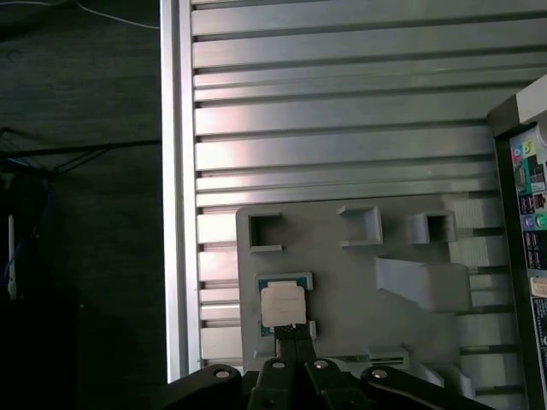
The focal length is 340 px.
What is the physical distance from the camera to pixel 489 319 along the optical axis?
0.34 metres

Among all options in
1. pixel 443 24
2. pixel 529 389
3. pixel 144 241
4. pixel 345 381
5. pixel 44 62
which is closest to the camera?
pixel 345 381

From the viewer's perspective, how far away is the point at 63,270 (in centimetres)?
121.4

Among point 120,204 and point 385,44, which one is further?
point 120,204

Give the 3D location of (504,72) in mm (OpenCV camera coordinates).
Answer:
(257, -151, 370)

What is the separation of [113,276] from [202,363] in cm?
98.6

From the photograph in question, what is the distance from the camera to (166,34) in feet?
1.28

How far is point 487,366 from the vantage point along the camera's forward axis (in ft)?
1.11

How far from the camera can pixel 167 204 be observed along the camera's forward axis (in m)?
0.37

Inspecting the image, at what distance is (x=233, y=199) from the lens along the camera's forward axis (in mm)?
369

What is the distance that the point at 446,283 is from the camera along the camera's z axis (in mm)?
209

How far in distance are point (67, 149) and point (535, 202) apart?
46.16 inches

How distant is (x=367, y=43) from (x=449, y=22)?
0.10 m

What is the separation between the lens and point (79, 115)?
1.30 m

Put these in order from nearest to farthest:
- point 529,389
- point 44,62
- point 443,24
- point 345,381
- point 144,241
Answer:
1. point 345,381
2. point 529,389
3. point 443,24
4. point 144,241
5. point 44,62

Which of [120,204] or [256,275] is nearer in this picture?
[256,275]

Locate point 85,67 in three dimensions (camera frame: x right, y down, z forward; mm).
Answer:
(-735, -557, 1320)

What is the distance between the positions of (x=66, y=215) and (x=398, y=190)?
125.0 cm

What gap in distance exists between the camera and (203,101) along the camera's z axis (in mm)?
383

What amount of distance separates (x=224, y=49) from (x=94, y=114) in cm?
111.8

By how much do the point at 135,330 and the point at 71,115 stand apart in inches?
33.46

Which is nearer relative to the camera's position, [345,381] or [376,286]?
[345,381]

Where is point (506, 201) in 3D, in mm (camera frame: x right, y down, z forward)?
(236, -7, 338)
